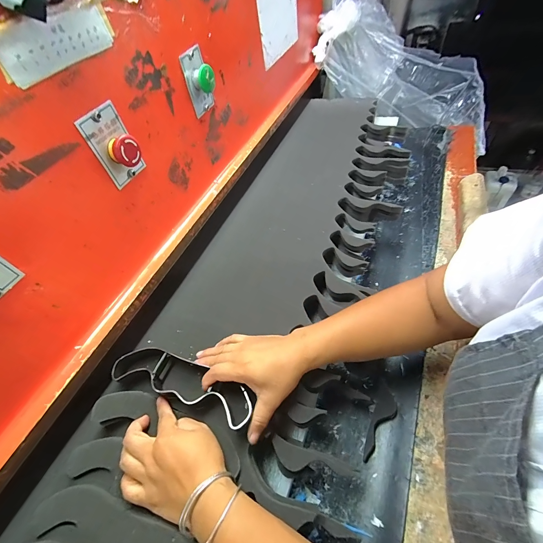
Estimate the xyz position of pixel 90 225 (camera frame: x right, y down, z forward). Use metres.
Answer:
(-0.236, -0.060, 0.346)

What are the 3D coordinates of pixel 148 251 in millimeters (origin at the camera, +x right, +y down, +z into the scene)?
(-206, -33, 448)

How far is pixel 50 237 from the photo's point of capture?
307mm

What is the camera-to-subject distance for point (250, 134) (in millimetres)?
651

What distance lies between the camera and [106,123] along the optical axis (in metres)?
0.334

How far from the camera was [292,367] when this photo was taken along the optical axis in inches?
13.46

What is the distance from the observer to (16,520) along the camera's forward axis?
313mm

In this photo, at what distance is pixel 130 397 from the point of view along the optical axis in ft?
1.194

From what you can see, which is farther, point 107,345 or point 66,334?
point 107,345

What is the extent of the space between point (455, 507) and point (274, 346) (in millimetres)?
219

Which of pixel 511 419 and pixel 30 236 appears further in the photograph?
pixel 30 236

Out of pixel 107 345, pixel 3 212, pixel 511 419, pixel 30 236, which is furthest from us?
pixel 107 345

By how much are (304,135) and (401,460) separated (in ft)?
2.934

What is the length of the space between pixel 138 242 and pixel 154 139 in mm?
157

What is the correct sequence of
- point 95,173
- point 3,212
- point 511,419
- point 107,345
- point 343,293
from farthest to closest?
1. point 343,293
2. point 107,345
3. point 95,173
4. point 3,212
5. point 511,419

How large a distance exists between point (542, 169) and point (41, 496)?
262.3cm

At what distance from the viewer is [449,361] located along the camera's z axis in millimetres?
448

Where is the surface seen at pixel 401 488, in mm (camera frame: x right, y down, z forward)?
(166, 280, 354)

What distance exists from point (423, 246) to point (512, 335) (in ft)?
1.353

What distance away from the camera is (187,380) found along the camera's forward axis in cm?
40.0

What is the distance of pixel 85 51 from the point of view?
292 mm

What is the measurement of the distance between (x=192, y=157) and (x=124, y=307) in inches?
11.35

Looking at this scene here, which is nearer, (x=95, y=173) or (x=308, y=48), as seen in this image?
(x=95, y=173)
